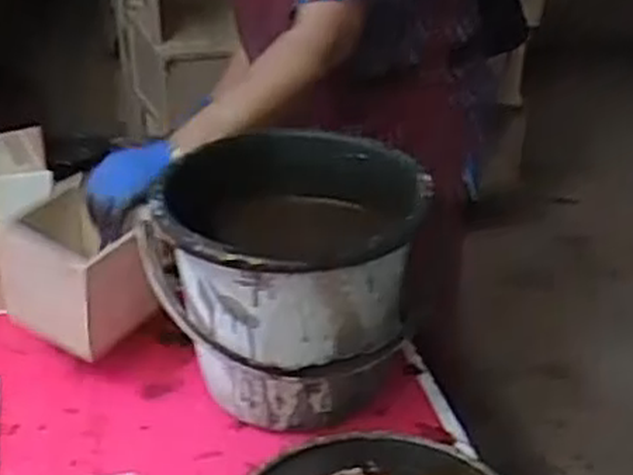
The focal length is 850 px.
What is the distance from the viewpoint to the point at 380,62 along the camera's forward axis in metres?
1.047

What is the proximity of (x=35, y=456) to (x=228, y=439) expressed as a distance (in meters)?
0.191

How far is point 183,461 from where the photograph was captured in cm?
81.6

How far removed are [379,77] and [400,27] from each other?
65mm

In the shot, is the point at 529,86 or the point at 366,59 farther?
the point at 529,86

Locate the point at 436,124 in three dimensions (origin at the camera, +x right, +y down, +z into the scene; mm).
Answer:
(167, -157, 1190)

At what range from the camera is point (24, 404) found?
2.893 ft

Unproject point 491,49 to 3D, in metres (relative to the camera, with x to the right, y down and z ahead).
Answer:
(0.252, -0.271, 1.243)

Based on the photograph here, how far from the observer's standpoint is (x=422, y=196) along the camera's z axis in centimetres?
79.2

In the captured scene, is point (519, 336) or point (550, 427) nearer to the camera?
point (550, 427)

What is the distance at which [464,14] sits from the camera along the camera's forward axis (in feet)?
3.649

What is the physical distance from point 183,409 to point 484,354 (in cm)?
112.8

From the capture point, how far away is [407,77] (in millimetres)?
1095

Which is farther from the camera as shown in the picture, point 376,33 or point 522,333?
point 522,333

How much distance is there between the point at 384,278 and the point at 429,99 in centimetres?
43.8

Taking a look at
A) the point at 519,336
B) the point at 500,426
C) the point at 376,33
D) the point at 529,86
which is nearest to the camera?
the point at 376,33

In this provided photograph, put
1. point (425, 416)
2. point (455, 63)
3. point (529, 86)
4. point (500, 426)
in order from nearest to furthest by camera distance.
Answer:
point (425, 416)
point (455, 63)
point (500, 426)
point (529, 86)

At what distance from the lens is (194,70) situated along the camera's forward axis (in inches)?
77.27

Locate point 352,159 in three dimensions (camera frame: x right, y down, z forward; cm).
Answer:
(3.8, -8.3, 90.6)

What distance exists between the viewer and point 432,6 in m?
1.084

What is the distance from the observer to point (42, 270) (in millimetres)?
846

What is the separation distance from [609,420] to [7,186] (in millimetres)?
1292

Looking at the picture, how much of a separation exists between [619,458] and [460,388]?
34.3 cm
